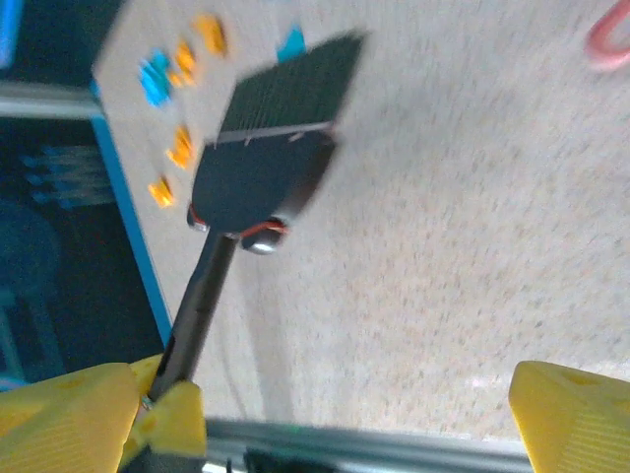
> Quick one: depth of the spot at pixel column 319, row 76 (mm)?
202mm
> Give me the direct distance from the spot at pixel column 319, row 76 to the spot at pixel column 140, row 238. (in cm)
68.2cm
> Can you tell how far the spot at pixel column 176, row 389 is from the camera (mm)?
219mm
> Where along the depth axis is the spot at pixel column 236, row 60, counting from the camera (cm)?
46.8cm
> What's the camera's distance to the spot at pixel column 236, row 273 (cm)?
55.3cm
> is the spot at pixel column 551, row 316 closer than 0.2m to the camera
no
